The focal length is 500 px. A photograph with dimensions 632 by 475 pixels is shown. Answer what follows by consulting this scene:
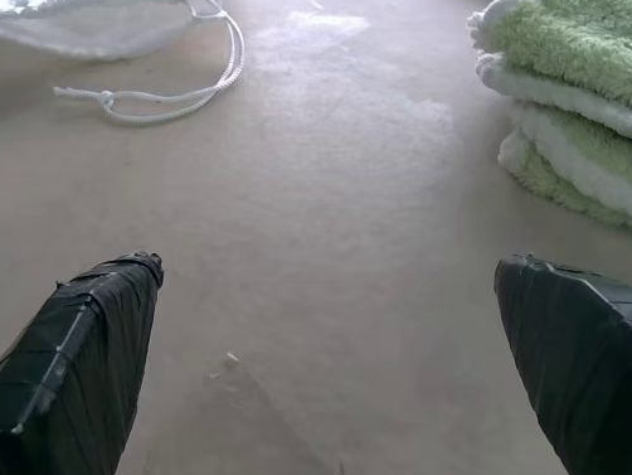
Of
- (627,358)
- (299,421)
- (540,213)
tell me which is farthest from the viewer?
(540,213)

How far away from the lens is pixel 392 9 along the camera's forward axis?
30.9 centimetres

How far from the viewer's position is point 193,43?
0.936 ft

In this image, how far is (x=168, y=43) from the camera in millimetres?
284

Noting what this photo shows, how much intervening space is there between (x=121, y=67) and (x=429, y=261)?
0.672ft

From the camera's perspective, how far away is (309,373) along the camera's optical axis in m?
0.151

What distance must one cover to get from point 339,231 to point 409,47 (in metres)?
0.142

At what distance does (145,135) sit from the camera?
229mm

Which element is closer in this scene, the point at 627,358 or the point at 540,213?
the point at 627,358

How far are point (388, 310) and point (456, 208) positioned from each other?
57 millimetres

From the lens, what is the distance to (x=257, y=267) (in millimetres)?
177

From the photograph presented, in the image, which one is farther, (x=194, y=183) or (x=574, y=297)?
(x=194, y=183)

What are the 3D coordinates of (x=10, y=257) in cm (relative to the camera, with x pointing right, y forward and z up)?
(-11.6, 17.9, -0.8)

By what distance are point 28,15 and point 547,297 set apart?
0.928 ft

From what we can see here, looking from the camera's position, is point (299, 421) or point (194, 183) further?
point (194, 183)

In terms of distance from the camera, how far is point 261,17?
0.307 m

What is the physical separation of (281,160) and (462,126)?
8.5 cm

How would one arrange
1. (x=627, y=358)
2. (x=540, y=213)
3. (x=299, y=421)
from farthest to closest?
(x=540, y=213) → (x=299, y=421) → (x=627, y=358)

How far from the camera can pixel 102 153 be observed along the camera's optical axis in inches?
8.73

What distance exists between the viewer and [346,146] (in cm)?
22.3

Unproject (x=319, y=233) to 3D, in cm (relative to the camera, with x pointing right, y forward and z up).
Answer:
(0.1, 18.9, 0.1)

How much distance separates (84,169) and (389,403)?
162 millimetres

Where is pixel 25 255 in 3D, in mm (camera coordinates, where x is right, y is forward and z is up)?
(-110, 180, -7)
